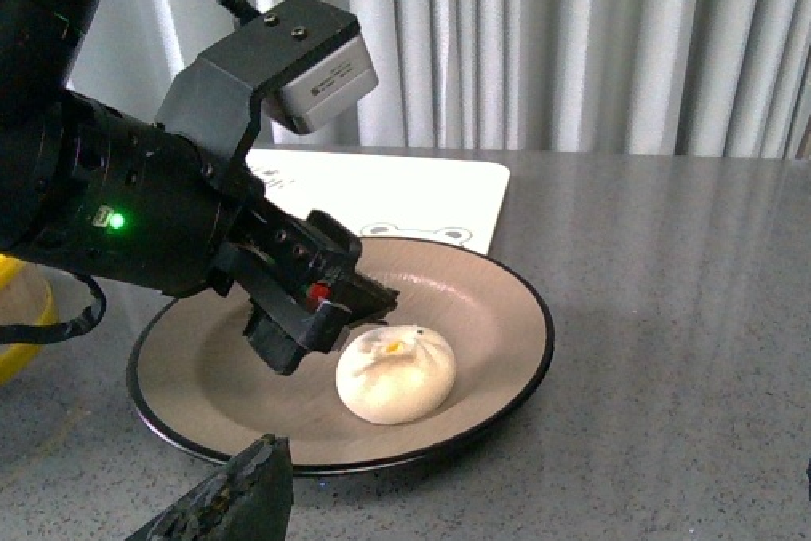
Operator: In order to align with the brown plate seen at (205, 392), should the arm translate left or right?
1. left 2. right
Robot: 1
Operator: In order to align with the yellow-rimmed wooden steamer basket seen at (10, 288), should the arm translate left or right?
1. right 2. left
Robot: 2
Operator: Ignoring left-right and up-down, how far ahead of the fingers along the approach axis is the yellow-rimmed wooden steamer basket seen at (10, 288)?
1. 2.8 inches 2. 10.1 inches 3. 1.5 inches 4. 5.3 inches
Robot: 2
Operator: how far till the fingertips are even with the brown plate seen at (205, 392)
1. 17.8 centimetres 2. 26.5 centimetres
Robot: 1
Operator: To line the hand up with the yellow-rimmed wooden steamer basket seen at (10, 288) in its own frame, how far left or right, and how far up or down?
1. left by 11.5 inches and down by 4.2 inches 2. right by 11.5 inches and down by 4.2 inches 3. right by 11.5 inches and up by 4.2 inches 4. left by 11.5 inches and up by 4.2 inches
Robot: 1
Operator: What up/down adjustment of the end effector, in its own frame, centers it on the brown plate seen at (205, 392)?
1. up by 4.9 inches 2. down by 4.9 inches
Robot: 2
